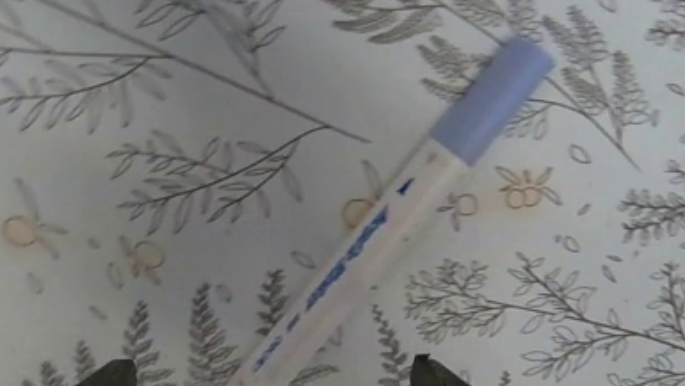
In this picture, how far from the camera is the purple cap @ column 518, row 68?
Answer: Somewhere near 166 mm.
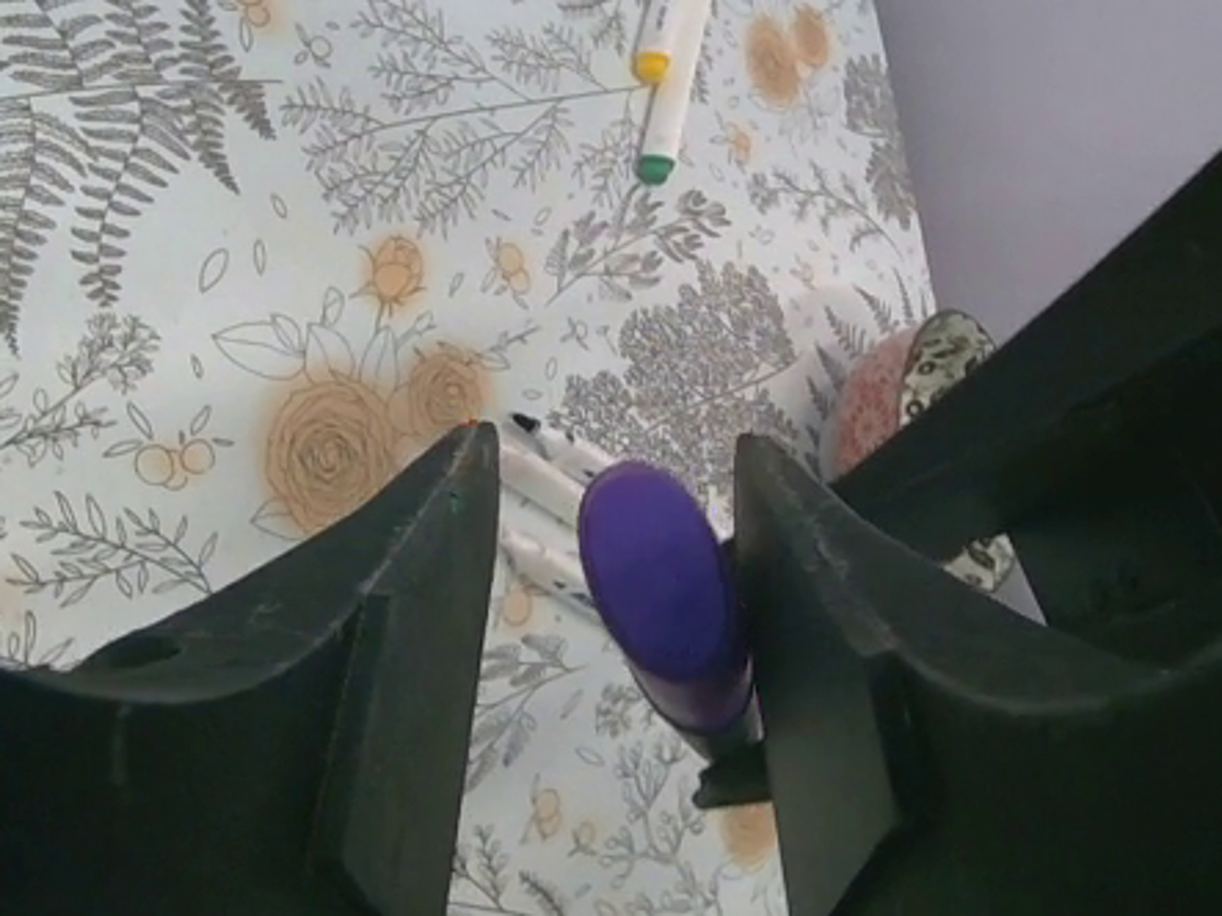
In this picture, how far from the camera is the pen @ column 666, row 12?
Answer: Somewhere near 405 mm.
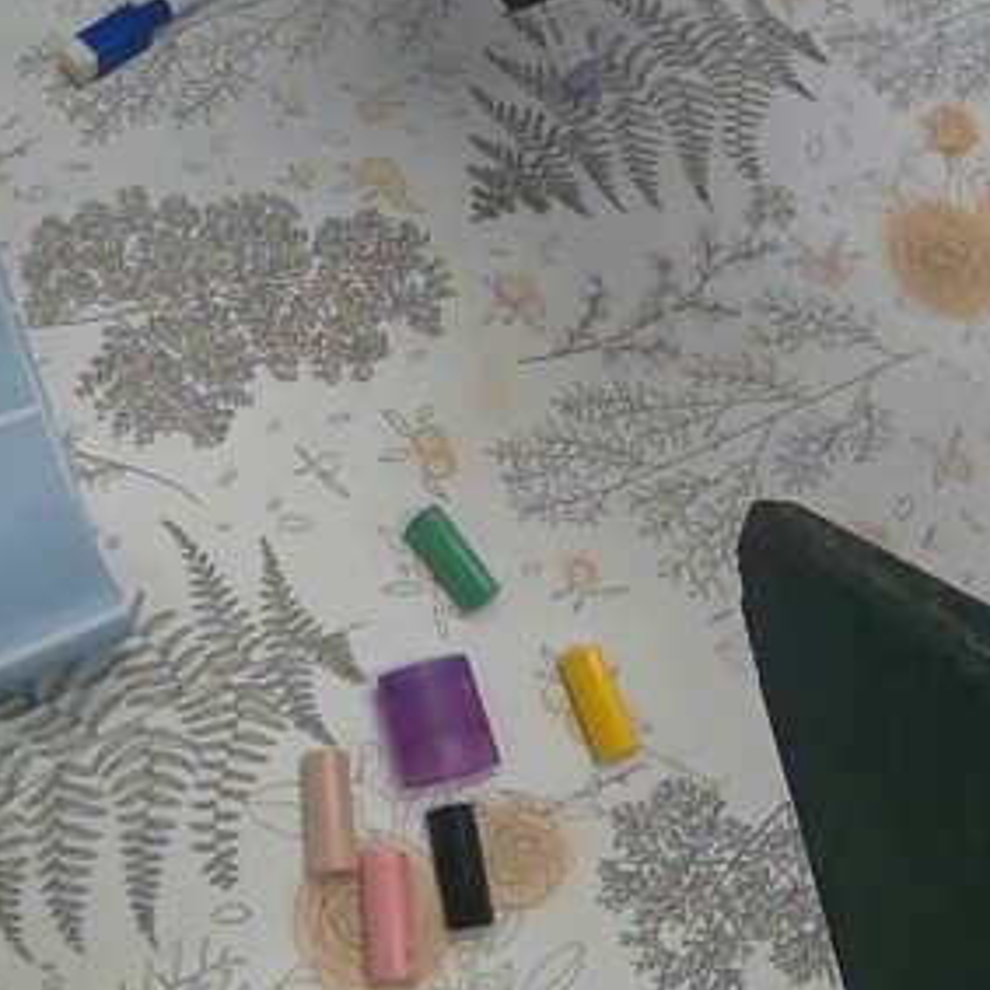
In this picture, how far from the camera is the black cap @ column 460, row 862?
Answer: Somewhere near 351 mm.
